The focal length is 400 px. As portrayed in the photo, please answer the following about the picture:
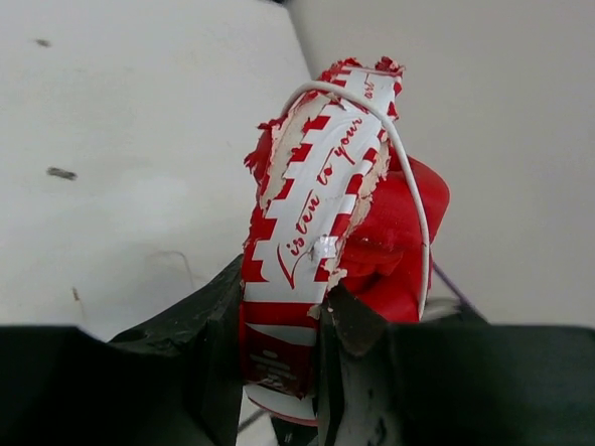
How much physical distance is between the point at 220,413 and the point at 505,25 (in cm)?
72.2

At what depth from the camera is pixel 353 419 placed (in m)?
0.064

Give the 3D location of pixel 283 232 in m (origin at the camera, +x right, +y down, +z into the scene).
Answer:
(-0.004, 0.002, 0.106)

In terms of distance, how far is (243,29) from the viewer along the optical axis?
749 millimetres

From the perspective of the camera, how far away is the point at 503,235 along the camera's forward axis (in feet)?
2.250

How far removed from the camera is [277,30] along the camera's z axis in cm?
82.6

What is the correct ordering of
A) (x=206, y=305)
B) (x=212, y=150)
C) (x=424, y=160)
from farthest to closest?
(x=424, y=160), (x=212, y=150), (x=206, y=305)

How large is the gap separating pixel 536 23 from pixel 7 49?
71.6 cm

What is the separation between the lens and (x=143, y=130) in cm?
54.9

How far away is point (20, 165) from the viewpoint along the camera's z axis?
43.2 cm

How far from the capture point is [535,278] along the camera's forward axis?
66.7cm

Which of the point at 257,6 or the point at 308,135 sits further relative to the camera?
the point at 257,6

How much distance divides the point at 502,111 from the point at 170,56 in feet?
1.782

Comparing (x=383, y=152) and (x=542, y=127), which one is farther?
(x=542, y=127)

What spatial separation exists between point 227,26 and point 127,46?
223 millimetres

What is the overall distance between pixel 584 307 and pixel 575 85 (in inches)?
13.63

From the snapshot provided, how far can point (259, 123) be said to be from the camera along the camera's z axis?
71.6 cm

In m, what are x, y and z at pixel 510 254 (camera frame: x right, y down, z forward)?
(0.372, 0.054, 0.685)

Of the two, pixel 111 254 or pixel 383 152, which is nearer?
pixel 383 152

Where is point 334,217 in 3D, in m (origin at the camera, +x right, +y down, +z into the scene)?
(0.010, -0.001, 0.104)

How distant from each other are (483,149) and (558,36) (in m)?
0.191

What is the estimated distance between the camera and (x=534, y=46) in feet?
1.961

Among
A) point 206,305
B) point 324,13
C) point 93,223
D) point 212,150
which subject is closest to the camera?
point 206,305
